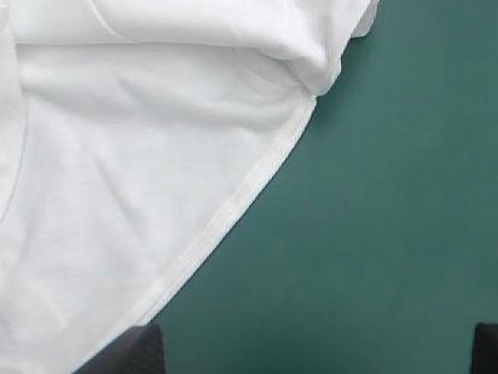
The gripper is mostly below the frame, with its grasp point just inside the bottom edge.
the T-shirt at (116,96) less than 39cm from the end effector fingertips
Yes
